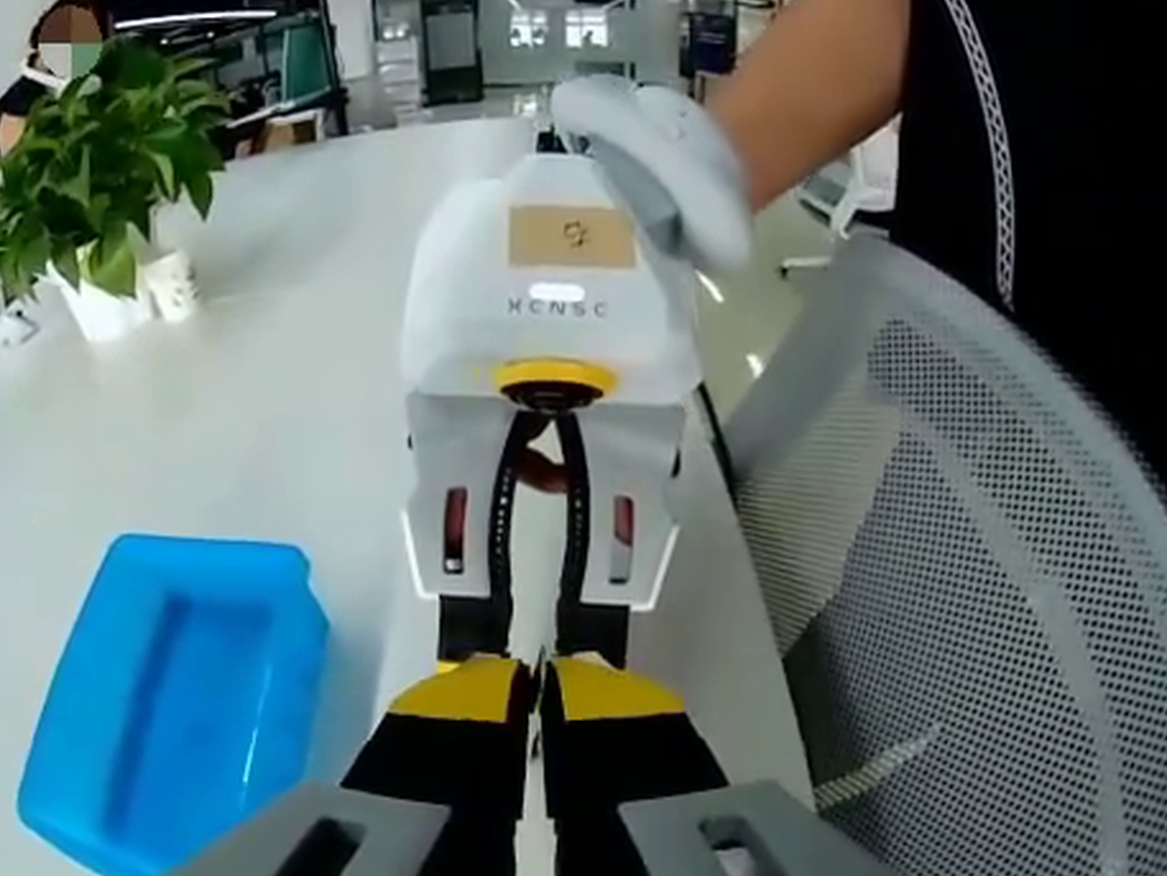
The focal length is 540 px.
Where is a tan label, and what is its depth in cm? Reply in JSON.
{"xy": [580, 236], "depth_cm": 10.0}
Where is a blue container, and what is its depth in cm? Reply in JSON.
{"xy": [177, 713], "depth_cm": 19.1}
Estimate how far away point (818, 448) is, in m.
0.274
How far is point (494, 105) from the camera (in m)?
5.097
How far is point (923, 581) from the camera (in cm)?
19.0
